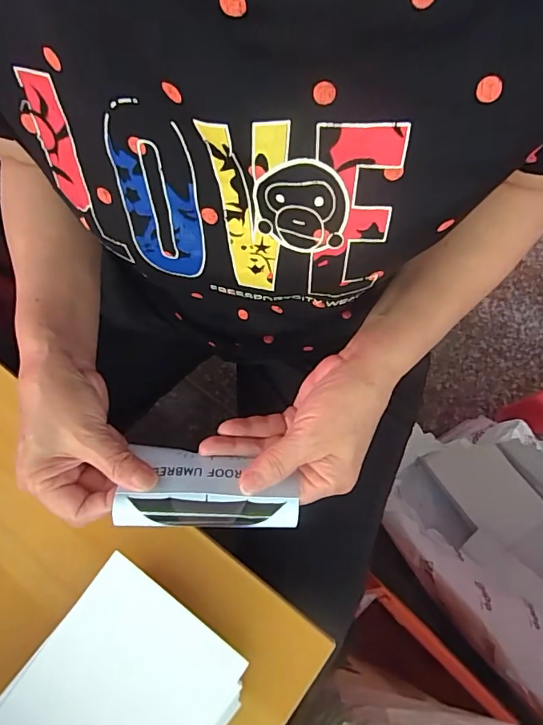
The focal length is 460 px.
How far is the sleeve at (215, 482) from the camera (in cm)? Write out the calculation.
Edges: (116, 489), (299, 493)
True size ≈ 12.1 cm
Size in the image = √((299 - 116)² + (493 - 489)²) = 183 px
Distance from the camera = focal length · true size / size in the image = 460 · 12.1 / 183 = 30.4 cm
